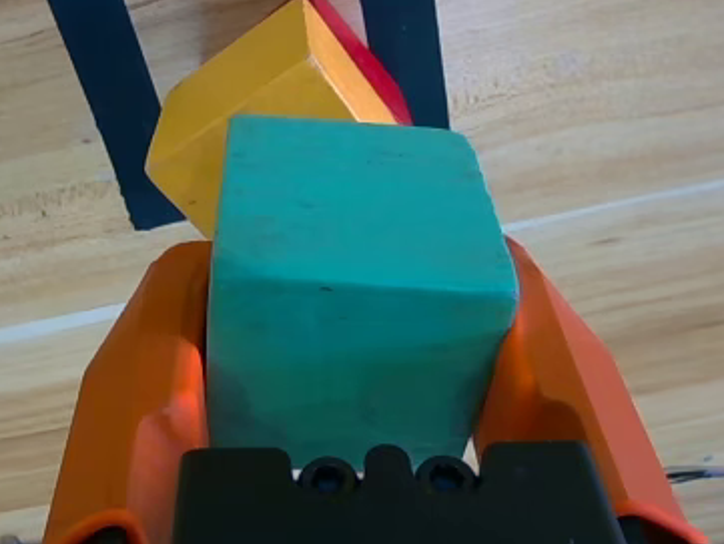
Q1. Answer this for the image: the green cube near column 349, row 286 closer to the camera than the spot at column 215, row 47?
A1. yes

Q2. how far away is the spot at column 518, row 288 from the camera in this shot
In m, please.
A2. 0.113 m

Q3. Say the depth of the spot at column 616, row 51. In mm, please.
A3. 229 mm

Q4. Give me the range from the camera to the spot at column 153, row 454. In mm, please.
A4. 97 mm

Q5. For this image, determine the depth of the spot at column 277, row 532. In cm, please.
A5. 7.5 cm

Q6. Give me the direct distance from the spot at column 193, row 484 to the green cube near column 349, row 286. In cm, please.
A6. 3.8 cm

